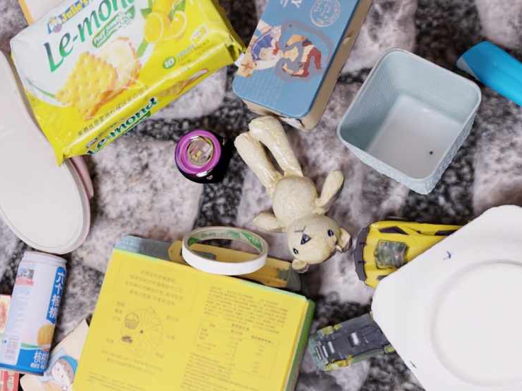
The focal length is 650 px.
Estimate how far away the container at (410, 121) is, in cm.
57.8
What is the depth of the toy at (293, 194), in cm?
63.7
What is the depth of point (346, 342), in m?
0.601
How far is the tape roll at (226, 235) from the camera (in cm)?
64.9
